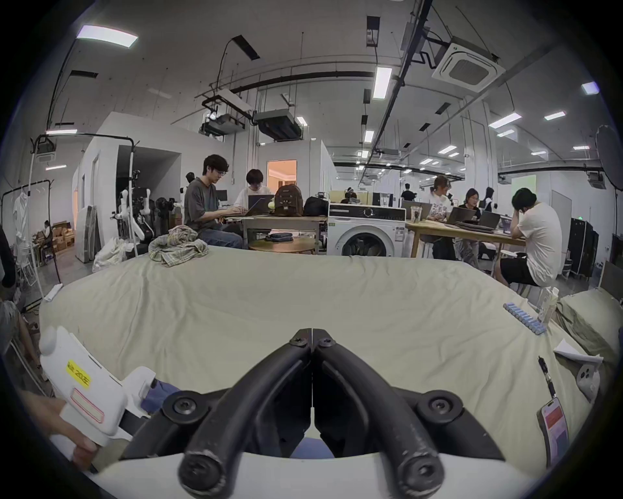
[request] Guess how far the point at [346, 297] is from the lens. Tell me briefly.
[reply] Estimated at 52.9 centimeters.
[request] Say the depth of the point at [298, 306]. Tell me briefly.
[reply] That's 48.1 centimeters.
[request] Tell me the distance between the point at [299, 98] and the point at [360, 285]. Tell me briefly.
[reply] Roughly 709.4 centimeters in a straight line.
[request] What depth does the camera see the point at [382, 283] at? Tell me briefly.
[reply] About 62.6 centimeters from the camera.
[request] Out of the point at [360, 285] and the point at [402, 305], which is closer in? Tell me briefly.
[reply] Closer: the point at [402, 305]
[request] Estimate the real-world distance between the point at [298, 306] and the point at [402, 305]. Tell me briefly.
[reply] Estimated: 29.9 centimeters.
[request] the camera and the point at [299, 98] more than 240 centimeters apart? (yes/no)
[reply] yes
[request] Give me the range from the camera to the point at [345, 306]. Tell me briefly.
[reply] I'd say 48.2 centimeters.
